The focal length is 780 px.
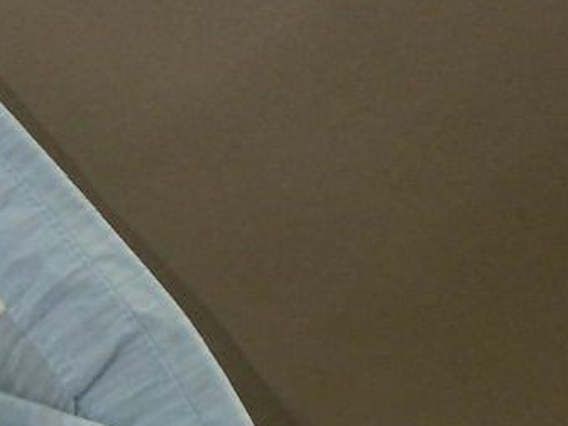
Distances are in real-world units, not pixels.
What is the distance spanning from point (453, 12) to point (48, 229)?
0.15 m

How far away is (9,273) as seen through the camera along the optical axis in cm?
25.3

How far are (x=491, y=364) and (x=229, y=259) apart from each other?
0.09 meters

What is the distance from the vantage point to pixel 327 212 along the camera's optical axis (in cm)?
25.1

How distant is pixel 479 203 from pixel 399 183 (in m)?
0.03

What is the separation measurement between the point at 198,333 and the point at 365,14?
4.60 inches

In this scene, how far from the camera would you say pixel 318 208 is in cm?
25.2

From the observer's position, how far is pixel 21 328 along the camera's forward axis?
252 millimetres

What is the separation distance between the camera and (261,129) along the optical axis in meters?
0.26

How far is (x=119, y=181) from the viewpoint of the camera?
0.26 metres

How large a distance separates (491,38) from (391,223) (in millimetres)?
69

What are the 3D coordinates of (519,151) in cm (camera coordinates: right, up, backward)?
(7.6, 2.0, -24.9)

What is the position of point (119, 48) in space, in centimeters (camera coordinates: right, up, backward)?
(-5.4, 5.4, -25.9)

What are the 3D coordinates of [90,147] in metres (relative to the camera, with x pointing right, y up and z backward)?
(-0.063, 0.021, -0.257)

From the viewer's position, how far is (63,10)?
0.26 meters

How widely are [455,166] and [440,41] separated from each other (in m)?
0.04

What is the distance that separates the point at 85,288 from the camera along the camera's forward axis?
25.0 cm

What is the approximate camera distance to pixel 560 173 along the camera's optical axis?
248 mm
